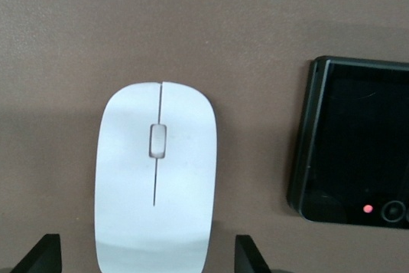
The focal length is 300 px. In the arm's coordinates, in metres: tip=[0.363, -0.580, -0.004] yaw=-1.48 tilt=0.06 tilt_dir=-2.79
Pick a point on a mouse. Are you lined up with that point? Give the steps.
Mouse: pixel (155, 197)
Spot straight below the gripper: (148, 255)
Gap right in the picture ≈ 0.006 m
Gap up in the picture ≈ 0.041 m
Picture right, in the arm's axes = (cos(yaw), sin(yaw)) = (cos(-1.48), sin(-1.48)) = (0.091, -0.996)
Picture up, in the arm's axes = (-sin(yaw), cos(yaw)) = (0.996, 0.091)
Move = gap right · picture right + gap up · picture up = 0.006 · (0.091, -0.996) + 0.041 · (0.996, 0.091) = (0.041, -0.002) m
Target = tip + move = (0.363, -0.580) + (0.041, -0.002) = (0.404, -0.582) m
Length of the move = √(0.041² + (-0.002)²) = 0.041 m
Lined up (within 0.02 m)? 0.041 ≥ 0.02, so no
